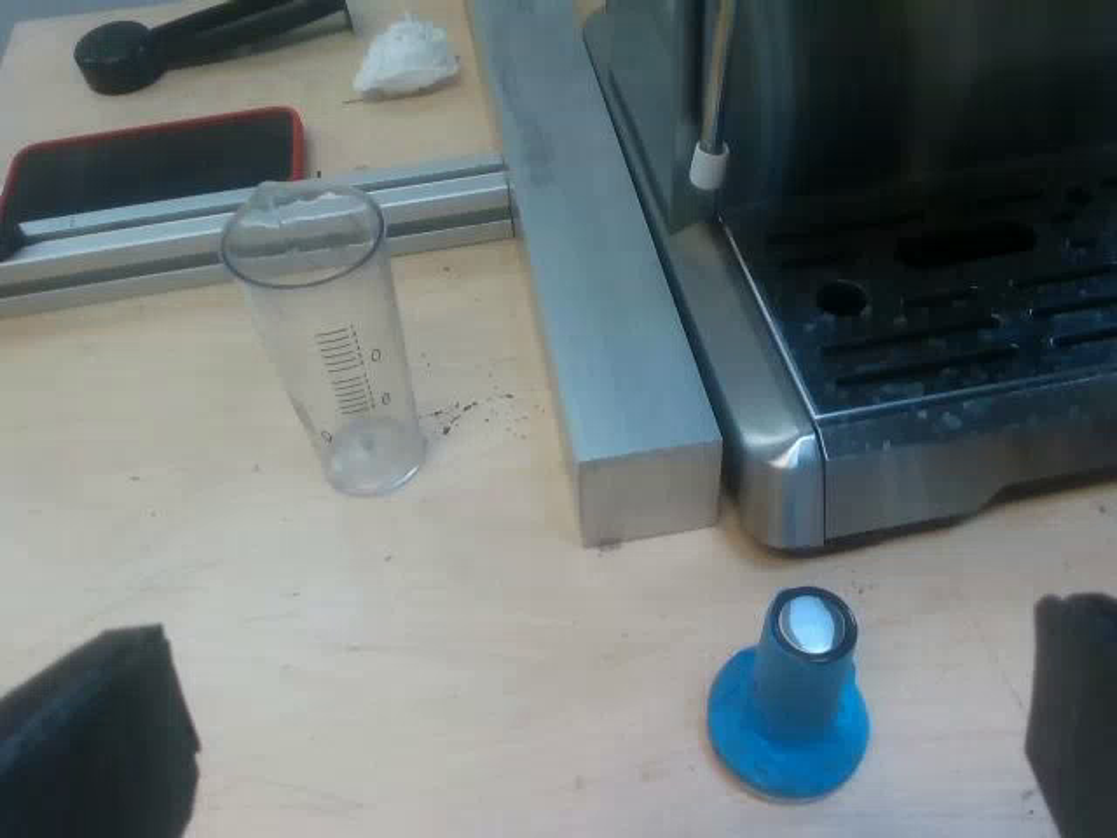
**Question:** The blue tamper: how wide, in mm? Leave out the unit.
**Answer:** 48

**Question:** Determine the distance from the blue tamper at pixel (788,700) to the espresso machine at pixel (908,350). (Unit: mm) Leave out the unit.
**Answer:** 140

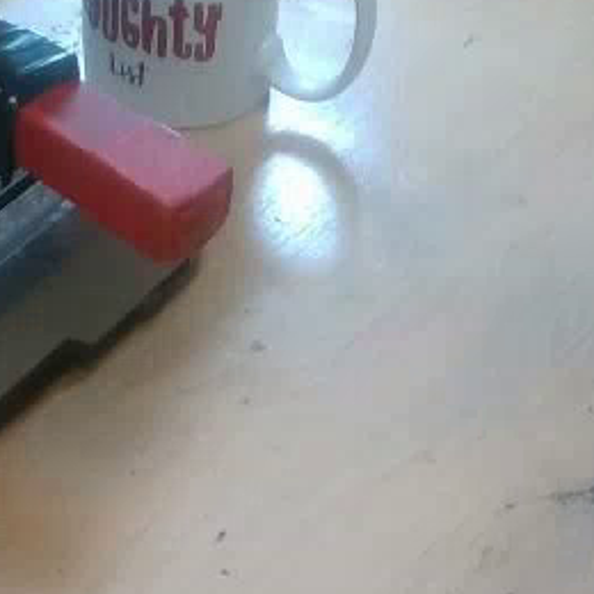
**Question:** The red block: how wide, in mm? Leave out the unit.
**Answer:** 26

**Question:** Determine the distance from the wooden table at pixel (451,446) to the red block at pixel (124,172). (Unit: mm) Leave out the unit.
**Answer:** 192

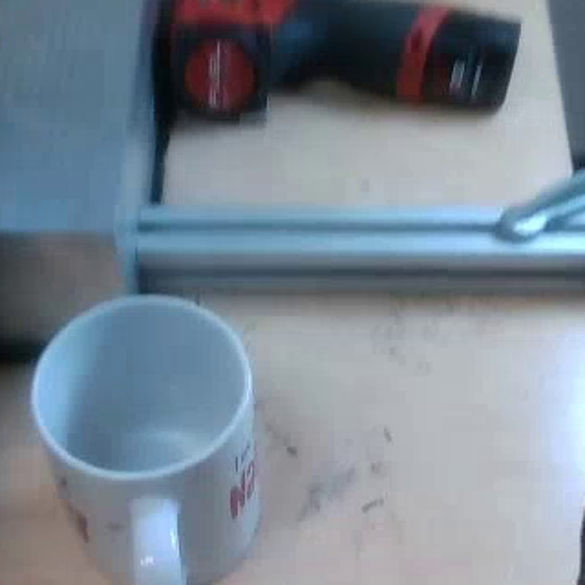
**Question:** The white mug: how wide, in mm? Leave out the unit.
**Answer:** 73

